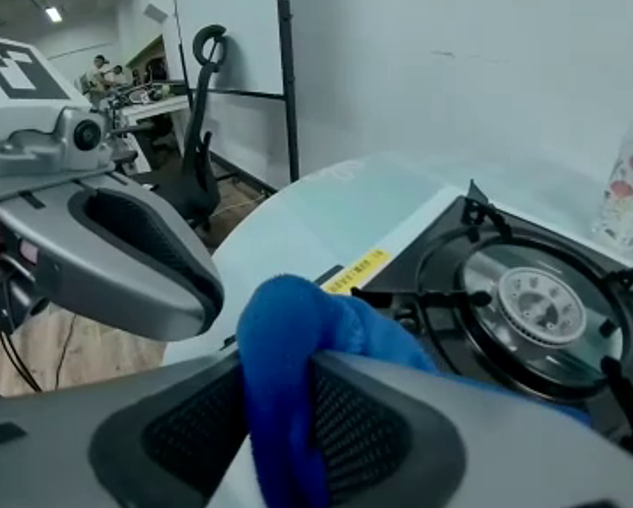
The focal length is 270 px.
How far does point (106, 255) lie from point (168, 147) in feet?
11.71

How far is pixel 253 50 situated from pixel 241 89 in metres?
0.22

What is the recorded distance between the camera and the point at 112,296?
8.7 cm

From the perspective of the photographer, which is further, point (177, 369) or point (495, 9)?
point (495, 9)

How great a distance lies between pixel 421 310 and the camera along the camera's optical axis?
15.6 cm

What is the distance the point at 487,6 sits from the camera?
0.48m

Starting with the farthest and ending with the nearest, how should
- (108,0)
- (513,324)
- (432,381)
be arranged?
(108,0) → (513,324) → (432,381)

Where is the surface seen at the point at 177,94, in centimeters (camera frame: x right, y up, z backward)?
(-109.1, 124.9, -170.6)

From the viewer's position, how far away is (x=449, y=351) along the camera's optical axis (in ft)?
0.47

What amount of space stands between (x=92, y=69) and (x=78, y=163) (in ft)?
16.83

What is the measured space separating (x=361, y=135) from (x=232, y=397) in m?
1.13

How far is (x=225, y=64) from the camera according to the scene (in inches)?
39.21

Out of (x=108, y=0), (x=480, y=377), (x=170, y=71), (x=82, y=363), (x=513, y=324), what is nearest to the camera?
(x=480, y=377)

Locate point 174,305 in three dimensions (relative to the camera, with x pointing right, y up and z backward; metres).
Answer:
(-0.056, -0.022, -0.097)

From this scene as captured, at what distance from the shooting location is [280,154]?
5.101 feet

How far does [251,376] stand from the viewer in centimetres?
9.3

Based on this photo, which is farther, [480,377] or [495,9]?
[495,9]

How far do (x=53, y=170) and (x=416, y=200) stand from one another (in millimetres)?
454

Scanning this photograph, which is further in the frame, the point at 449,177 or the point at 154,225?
the point at 449,177

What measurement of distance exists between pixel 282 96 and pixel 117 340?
4.102 ft

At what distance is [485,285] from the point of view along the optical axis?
177 mm

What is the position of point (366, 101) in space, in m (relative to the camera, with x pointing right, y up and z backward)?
(0.212, 0.594, -0.951)

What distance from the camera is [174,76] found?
2.01 metres
